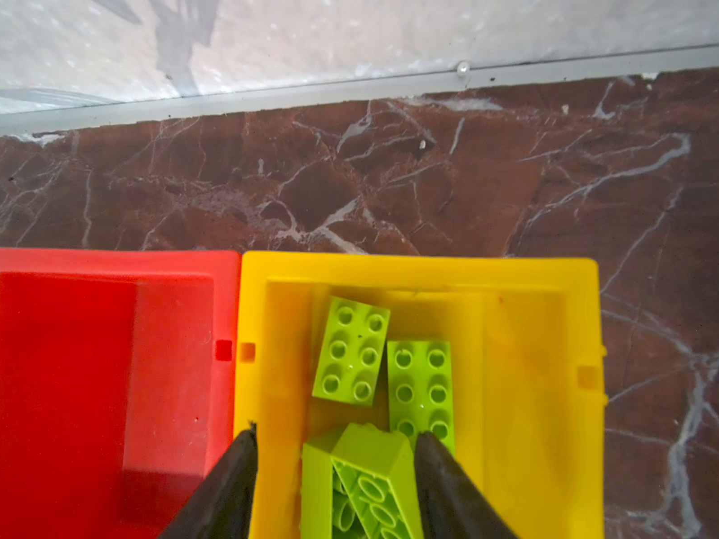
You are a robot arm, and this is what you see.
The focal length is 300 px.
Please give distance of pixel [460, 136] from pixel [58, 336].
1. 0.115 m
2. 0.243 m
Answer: 2
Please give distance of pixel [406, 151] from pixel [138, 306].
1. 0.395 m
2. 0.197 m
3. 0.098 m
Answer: 2
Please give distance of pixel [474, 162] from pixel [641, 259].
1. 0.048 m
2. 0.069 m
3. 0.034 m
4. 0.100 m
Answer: 4
